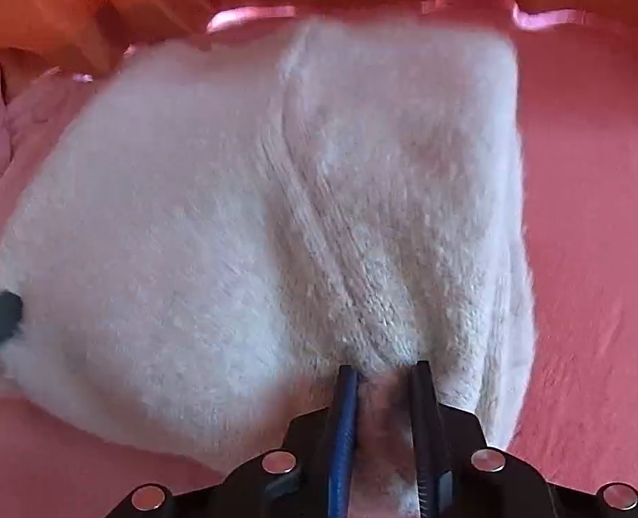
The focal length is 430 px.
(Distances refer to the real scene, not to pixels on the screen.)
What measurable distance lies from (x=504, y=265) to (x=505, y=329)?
0.021 metres

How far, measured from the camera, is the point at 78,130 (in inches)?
8.13

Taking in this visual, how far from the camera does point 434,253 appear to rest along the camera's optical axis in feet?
0.411

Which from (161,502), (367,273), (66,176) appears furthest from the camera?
(66,176)

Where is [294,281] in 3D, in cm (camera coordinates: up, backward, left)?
(-0.7, -13.4, 0.8)

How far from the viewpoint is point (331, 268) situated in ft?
0.429

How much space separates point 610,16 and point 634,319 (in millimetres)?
250

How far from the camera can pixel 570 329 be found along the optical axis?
149 mm

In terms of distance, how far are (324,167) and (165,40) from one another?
33.8 cm

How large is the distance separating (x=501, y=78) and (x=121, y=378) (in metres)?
0.189

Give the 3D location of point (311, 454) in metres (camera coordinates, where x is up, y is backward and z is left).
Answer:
(-0.041, -0.084, 0.003)

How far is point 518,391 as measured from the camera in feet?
0.418

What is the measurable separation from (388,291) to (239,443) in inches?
2.58

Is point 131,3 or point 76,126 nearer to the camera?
point 76,126

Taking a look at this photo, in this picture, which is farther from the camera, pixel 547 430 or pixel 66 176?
pixel 66 176

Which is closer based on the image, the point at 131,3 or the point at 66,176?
the point at 66,176

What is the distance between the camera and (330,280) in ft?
0.425

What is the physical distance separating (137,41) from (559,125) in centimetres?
39.9

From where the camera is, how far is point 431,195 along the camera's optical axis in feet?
0.439

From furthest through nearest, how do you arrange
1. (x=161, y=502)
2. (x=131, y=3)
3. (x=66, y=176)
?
(x=131, y=3) → (x=66, y=176) → (x=161, y=502)

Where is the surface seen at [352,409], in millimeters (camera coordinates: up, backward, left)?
(-37, -101, -7)

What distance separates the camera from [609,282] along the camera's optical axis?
15.3 cm

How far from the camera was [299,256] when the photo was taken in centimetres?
13.6
